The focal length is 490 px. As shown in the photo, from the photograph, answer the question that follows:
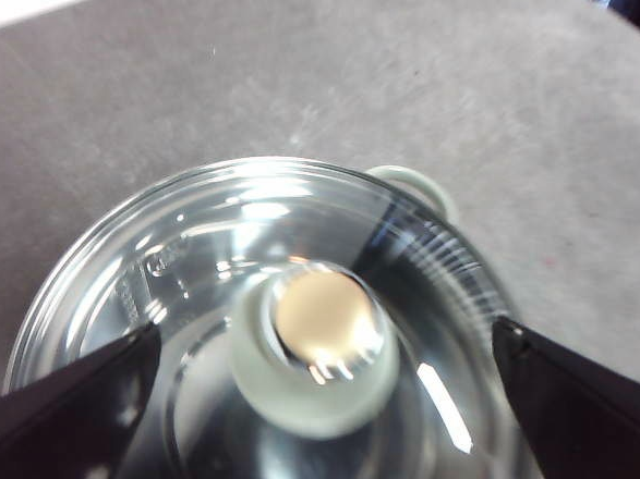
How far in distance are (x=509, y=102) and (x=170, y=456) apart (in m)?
0.510

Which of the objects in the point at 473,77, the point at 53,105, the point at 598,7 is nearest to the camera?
the point at 53,105

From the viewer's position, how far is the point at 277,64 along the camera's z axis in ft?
1.793

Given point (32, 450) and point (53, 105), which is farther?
point (53, 105)

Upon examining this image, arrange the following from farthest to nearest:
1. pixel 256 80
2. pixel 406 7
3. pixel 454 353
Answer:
1. pixel 406 7
2. pixel 256 80
3. pixel 454 353

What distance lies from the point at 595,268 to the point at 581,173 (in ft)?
0.392

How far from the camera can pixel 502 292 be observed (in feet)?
0.927

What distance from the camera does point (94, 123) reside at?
0.462 m

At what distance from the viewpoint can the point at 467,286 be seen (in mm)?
287

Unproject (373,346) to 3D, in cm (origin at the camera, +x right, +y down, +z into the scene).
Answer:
(2.1, 4.1, 19.1)

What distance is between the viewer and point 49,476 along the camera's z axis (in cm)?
7.9

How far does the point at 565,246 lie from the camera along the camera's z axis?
0.482m

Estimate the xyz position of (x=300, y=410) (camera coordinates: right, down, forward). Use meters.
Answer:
(-0.008, 0.067, 0.193)

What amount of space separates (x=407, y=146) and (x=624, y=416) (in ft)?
1.495

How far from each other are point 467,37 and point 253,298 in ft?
1.817

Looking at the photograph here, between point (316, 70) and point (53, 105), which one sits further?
point (316, 70)

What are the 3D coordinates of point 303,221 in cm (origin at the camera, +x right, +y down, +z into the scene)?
(-1.0, -1.1, 29.4)

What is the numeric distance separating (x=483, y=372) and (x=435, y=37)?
0.482 metres

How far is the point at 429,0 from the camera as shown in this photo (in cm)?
66.3

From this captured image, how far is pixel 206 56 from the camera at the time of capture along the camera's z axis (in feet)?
1.758

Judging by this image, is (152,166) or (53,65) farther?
(53,65)

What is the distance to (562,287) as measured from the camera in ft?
1.494

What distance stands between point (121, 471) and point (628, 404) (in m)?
0.095
